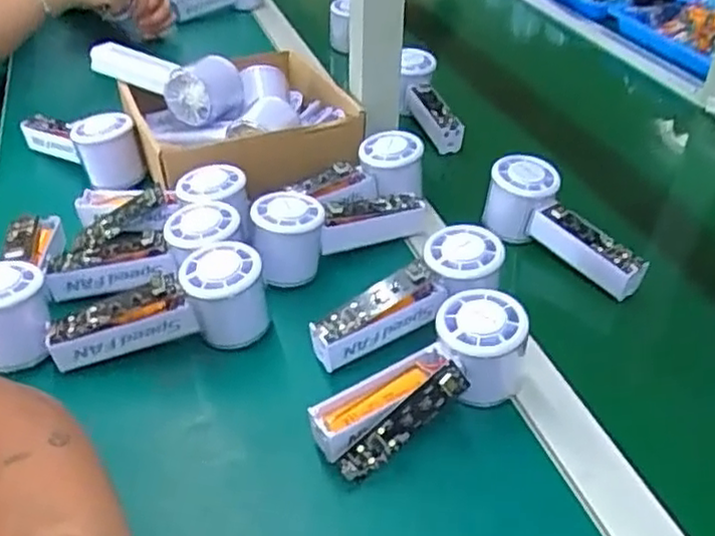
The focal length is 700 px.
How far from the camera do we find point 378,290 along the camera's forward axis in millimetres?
491

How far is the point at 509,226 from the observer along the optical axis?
2.042ft

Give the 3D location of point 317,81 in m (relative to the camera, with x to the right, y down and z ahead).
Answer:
(-0.042, -0.199, 0.750)

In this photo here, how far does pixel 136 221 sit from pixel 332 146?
0.190 meters

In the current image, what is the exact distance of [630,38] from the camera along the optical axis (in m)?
1.095

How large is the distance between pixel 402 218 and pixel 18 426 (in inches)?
14.02

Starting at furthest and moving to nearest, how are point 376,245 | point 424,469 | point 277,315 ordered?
point 376,245, point 277,315, point 424,469

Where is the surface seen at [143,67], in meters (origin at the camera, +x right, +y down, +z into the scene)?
(-0.215, -0.201, 0.705)

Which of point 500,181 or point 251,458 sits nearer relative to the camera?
point 251,458

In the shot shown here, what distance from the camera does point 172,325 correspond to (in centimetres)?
48.9

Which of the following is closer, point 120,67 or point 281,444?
point 281,444

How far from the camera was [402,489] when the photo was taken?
417mm

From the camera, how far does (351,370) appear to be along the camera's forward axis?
19.45 inches

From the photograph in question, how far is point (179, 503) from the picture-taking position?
1.358 ft

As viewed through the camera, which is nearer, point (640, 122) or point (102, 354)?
point (102, 354)

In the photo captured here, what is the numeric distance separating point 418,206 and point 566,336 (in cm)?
17.5

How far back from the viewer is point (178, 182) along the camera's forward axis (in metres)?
0.600

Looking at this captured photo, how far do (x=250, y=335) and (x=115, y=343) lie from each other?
9.2 centimetres

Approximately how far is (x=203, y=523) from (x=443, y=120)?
0.491m

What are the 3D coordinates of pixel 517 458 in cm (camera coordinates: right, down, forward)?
(9.9, 11.8, 43.6)

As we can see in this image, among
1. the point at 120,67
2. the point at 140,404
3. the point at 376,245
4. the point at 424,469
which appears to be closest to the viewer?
the point at 424,469

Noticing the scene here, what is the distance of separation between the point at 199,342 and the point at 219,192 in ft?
0.420

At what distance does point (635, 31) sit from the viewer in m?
1.074
